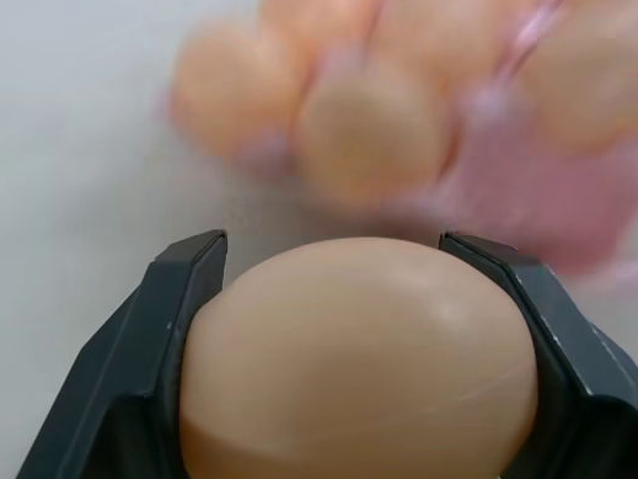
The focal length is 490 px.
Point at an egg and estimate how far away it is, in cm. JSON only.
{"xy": [359, 372], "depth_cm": 5.9}
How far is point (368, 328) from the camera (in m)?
0.061
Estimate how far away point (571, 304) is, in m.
0.069
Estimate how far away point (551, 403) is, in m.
0.059
